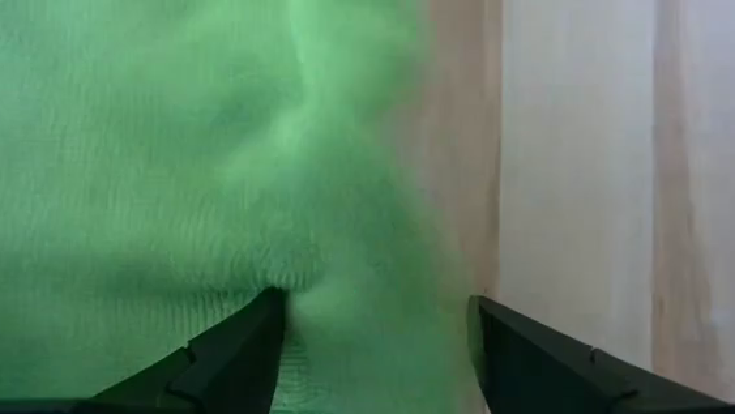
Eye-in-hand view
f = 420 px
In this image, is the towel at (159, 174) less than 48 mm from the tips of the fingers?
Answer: nope
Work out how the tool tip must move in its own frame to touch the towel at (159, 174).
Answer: 56 mm left / 34 mm up / 12 mm forward
